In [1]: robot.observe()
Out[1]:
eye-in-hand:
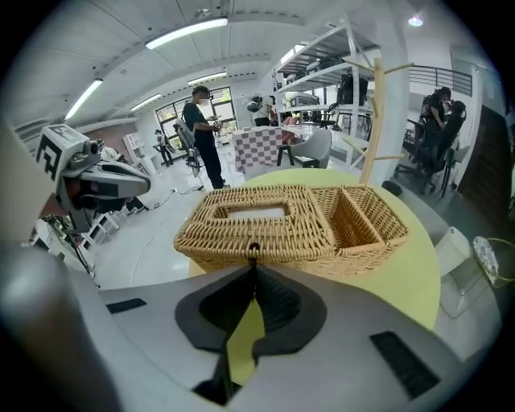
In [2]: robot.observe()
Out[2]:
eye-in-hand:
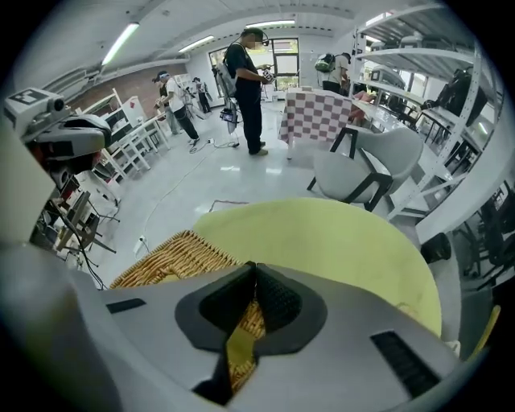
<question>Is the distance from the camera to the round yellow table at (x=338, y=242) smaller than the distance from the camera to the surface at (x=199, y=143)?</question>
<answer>Yes</answer>
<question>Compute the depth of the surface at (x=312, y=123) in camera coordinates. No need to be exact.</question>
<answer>1.0m</answer>
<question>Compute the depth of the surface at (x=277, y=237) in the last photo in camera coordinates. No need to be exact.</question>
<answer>0.2m</answer>
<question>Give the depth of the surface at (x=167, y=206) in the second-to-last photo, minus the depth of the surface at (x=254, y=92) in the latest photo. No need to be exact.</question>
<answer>0.8m</answer>
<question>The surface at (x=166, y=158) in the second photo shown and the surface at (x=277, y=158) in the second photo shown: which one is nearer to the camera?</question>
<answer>The surface at (x=277, y=158) in the second photo shown</answer>
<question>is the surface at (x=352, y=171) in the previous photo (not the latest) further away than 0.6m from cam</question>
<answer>Yes</answer>
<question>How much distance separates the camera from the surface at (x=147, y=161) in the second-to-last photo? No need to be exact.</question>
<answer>3.8m</answer>
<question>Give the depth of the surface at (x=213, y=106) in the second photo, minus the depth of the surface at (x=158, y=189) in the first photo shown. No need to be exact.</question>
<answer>1.9m</answer>
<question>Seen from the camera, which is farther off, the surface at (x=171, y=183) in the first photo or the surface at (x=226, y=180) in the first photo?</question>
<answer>The surface at (x=171, y=183) in the first photo</answer>
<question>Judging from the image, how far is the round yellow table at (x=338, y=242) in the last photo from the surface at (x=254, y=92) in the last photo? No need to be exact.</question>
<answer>1.5m</answer>
